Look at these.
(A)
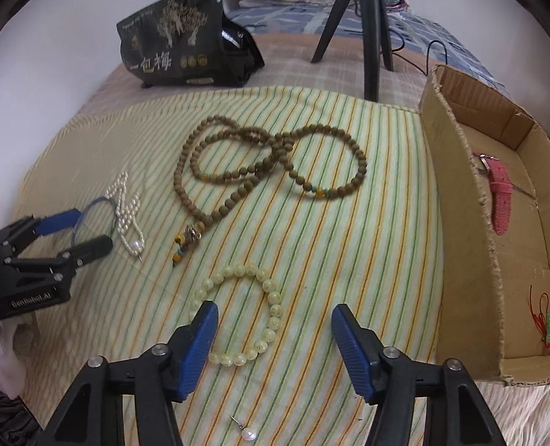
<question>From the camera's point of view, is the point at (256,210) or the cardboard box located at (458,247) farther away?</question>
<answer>the point at (256,210)</answer>
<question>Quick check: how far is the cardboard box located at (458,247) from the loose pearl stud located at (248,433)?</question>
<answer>16.3 cm</answer>
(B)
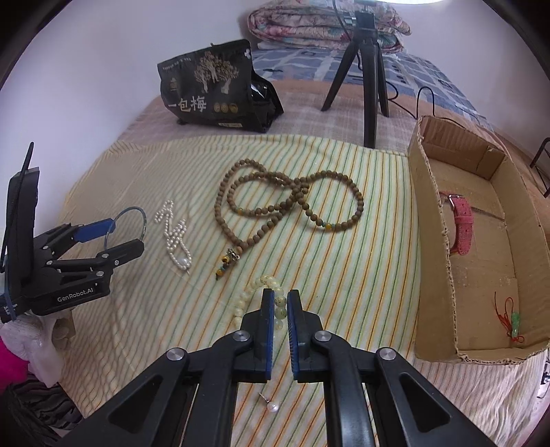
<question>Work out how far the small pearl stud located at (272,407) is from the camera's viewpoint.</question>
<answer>12.3 cm</answer>
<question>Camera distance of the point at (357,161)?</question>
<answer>23.0 cm</answer>
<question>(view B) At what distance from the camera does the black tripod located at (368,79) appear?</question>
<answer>19.1 cm</answer>
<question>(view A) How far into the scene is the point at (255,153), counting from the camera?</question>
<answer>18.6 cm</answer>
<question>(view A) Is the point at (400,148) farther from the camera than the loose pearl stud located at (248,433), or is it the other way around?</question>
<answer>the point at (400,148)</answer>
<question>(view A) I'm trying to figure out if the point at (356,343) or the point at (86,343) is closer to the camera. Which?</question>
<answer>the point at (356,343)</answer>
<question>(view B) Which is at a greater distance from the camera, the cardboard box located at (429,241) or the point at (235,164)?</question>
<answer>the point at (235,164)</answer>
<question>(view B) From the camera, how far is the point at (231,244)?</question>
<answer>19.9 cm</answer>
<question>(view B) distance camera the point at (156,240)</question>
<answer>21.6 cm</answer>
